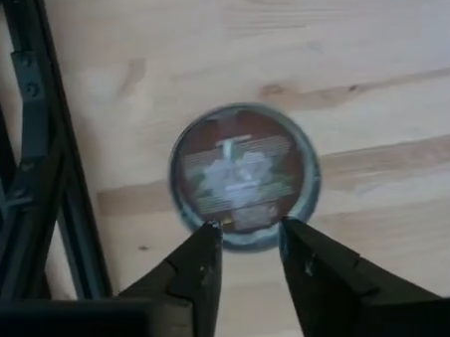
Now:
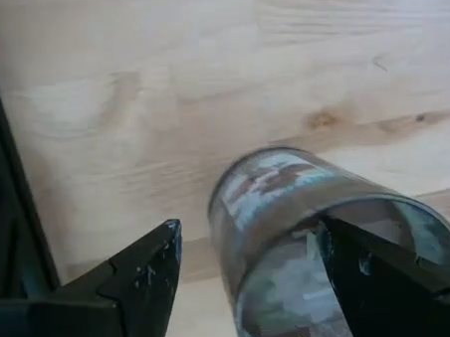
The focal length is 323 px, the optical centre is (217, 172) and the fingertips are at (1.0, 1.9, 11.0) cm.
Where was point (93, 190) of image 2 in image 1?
[115, 137]
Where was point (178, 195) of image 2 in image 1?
[173, 142]
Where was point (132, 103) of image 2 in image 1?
[141, 81]
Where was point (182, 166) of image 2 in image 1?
[176, 122]
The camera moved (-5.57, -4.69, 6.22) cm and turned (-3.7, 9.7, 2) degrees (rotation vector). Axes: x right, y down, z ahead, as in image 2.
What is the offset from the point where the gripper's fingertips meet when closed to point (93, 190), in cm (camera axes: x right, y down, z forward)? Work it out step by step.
In image 1: (115, 137)
Lens distortion: small
Corrected for the turn = (115, 137) rotated by (3.7, -9.7, -2) degrees = (48, 117)
Parallax in y = 117 - 190 = -73 px
Pixels from centre = 117 - 172 = -55 px
Depth = (focal length * move down - pixels from centre * move ahead) / parallax = (323 * (-4.69) - (-55) * 6.22) / (-73) = (-1514.87 - (-342.1)) / (-73) = -1172.77 / (-73) = 16.1 cm
Right of the camera = (x - centre x) * depth / focal length = (93 - 217) * 16.1 / 323 = -6.2 cm
Down from the camera = (y - centre y) * depth / focal length = (190 - 172) * 16.1 / 323 = 0.9 cm
From the fingertips = (right, down, depth) - fingertips = (-6.2, 0.9, 16.1) - (1.0, 1.9, 11.0) = (-7.2, -1.0, 5.1) cm
Between the fingers? no
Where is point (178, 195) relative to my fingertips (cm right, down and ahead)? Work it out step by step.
In image 1: (173, 142)
Lens distortion: small
Corrected for the turn = (173, 142) rotated by (3.7, -9.7, -2) degrees = (113, 122)
Parallax in y = 122 - 195 = -73 px
Pixels from centre = 122 - 172 = -50 px
Depth = (focal length * move down - pixels from centre * move ahead) / parallax = (323 * (-4.69) - (-50) * 6.22) / (-73) = (-1514.87 - (-311)) / (-73) = -1203.87 / (-73) = 16.5 cm
Right of the camera = (x - centre x) * depth / focal length = (178 - 217) * 16.5 / 323 = -2.0 cm
Down from the camera = (y - centre y) * depth / focal length = (195 - 172) * 16.5 / 323 = 1.2 cm
From the fingertips = (right, down, depth) - fingertips = (-2.0, 1.2, 16.5) - (1.0, 1.9, 11.0) = (-3.0, -0.7, 5.5) cm
Between the fingers? no
